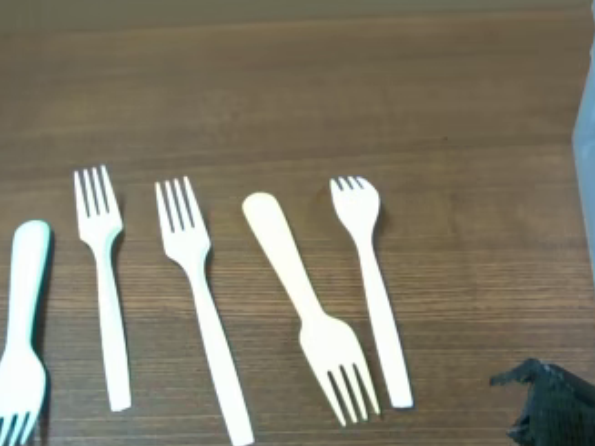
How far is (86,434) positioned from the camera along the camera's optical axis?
0.261 metres

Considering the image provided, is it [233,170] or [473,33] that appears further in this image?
[473,33]

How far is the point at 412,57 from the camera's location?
0.520 m

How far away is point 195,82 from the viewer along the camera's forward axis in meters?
0.499

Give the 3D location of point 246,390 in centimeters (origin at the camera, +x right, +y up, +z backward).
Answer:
(-2.4, -7.7, -27.7)

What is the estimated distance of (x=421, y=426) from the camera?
10.42 inches

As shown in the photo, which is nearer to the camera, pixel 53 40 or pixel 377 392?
pixel 377 392

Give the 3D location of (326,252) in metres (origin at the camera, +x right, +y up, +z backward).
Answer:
(0.016, -0.016, -0.344)

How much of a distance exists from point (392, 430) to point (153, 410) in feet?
0.348

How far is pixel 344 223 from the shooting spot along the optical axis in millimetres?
356

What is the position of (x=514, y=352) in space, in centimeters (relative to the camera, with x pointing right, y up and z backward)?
(10.1, -6.0, -29.2)

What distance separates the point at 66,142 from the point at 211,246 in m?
0.171

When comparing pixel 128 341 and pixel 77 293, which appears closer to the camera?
pixel 128 341

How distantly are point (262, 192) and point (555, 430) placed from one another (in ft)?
1.004

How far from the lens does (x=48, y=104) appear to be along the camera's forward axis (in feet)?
1.577

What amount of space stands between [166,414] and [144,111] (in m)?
0.271

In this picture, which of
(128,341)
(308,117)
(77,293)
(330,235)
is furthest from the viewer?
(308,117)

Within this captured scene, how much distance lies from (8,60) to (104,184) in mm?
254

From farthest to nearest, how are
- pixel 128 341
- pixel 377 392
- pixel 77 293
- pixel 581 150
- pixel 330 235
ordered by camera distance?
1. pixel 581 150
2. pixel 330 235
3. pixel 77 293
4. pixel 128 341
5. pixel 377 392

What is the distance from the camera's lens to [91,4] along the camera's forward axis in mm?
576

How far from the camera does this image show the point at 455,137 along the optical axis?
16.77 inches

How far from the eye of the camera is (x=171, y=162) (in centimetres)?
41.2

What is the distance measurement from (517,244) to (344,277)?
10.1cm
